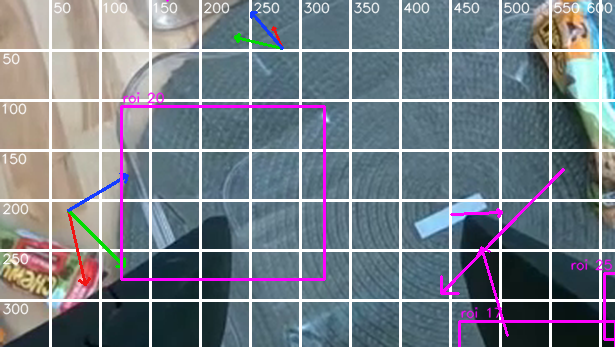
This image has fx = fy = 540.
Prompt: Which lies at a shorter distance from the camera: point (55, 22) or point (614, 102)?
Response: Point (614, 102).

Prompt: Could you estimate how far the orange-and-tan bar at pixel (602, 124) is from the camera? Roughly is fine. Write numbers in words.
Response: Two hundred sixty-eight millimetres.

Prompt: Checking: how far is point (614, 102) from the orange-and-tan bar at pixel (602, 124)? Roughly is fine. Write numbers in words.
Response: Eighteen millimetres.

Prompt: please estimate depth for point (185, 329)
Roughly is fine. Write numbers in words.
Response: Seventy-eight millimetres.

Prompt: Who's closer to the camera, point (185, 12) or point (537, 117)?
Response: Point (537, 117).

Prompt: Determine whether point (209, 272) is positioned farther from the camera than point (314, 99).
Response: No.

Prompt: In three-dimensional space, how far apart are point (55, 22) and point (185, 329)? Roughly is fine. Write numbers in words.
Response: Three hundred forty-four millimetres.

